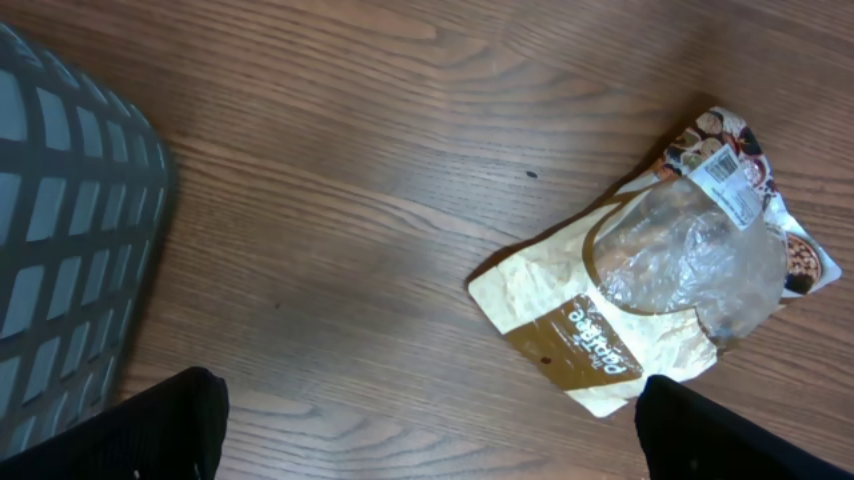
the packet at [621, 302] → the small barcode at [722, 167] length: 11.5 cm
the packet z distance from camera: 27.9 cm
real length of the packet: 20.2 cm
